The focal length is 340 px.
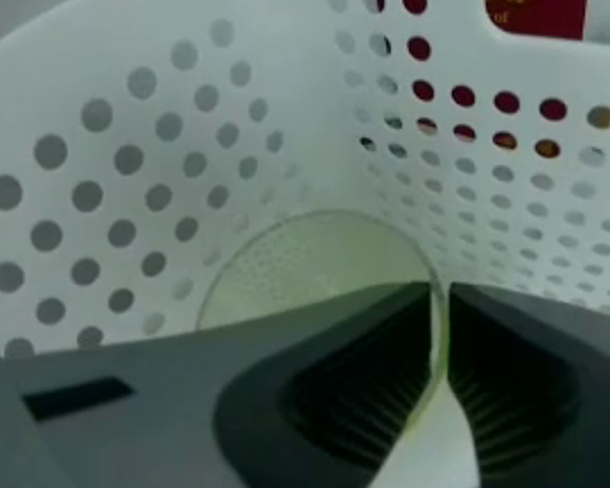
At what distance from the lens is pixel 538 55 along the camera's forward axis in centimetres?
6.5

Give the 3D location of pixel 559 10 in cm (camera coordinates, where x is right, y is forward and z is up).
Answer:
(14.7, 13.0, 13.5)

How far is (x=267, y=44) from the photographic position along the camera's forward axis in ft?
0.394

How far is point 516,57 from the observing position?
7.0 cm

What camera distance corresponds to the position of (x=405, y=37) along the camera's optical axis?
0.293ft

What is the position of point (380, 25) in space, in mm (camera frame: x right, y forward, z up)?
(21, 93, 69)

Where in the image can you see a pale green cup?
[308, 274]

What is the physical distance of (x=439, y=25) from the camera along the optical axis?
0.257ft

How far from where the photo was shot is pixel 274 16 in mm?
112

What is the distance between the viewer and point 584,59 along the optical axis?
5.7 cm

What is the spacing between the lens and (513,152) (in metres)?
0.094

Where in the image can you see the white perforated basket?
(170,111)
